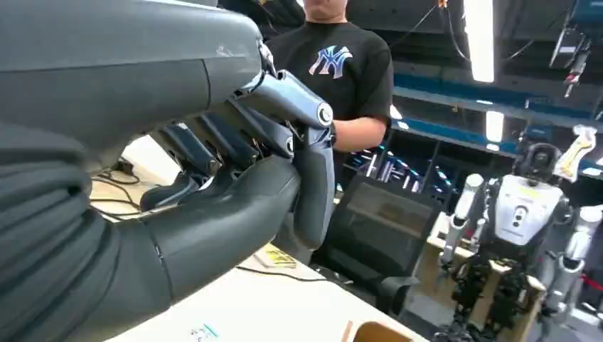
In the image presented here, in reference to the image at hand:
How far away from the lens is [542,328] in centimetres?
173.3
